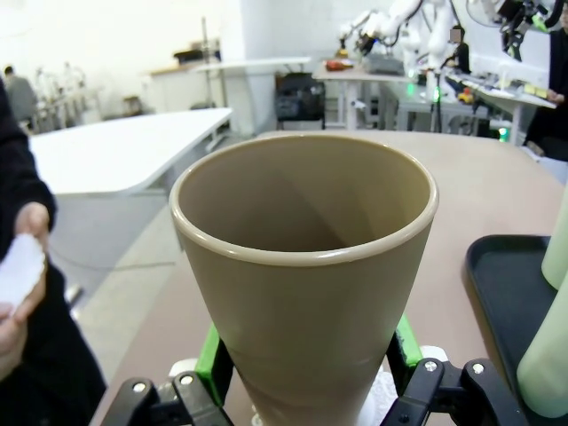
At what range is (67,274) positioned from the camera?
154.4 cm

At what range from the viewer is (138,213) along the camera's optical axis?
6.913 ft

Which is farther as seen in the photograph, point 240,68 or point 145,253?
point 240,68

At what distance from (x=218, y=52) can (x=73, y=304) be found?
3.109 metres

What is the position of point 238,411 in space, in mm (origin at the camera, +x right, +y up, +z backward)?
(-29, -125, -183)

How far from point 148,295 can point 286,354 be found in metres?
1.509

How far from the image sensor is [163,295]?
0.923 feet

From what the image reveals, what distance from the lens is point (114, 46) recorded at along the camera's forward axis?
3.895 m

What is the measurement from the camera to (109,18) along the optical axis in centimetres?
365.9

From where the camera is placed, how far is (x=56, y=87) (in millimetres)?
3638

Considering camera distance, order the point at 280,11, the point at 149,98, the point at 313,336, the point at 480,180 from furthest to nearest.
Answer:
the point at 149,98 > the point at 280,11 > the point at 480,180 > the point at 313,336

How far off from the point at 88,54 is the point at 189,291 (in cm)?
535.7

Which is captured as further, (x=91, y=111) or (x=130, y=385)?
(x=91, y=111)

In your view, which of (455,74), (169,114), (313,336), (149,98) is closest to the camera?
(313,336)

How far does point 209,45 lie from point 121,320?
137.91 inches

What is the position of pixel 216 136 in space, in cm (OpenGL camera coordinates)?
(-72.6, 88.9, -339.3)

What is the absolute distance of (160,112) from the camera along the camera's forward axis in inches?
137.32

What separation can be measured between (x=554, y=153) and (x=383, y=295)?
92.66 inches

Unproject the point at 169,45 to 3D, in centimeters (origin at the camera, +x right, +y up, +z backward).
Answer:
(-160.5, 242.9, -392.6)

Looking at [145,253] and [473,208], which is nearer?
[473,208]

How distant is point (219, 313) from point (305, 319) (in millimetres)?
27

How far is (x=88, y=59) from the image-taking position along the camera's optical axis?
3.963 meters

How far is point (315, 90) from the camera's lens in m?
2.542
